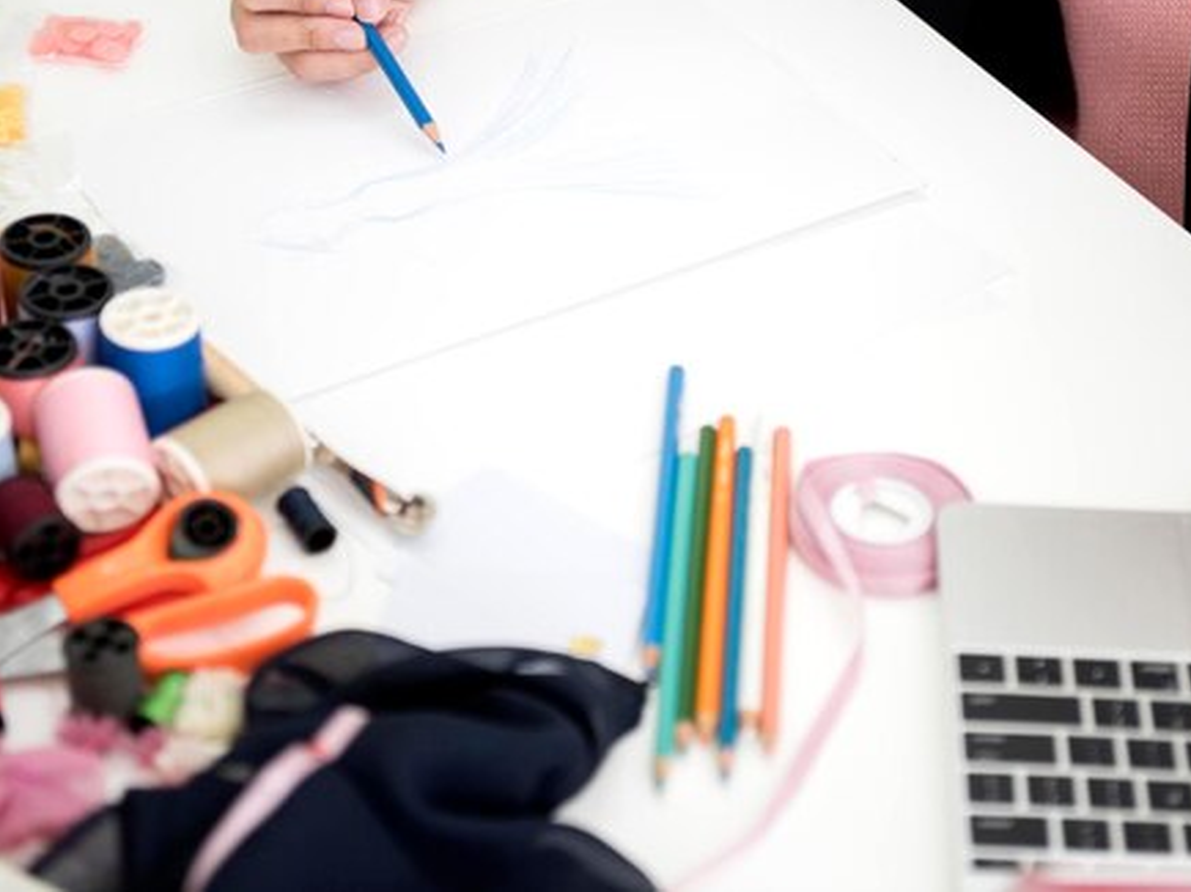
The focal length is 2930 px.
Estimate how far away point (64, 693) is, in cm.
100.1
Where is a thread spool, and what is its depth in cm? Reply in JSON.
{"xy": [97, 448], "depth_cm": 102.4}
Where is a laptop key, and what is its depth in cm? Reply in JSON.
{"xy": [1019, 709], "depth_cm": 101.2}
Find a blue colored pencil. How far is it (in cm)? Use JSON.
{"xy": [736, 605], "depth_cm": 103.3}
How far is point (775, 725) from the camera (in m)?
1.007
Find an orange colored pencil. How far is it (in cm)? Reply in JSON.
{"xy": [714, 585], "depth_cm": 104.0}
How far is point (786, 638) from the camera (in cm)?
104.5
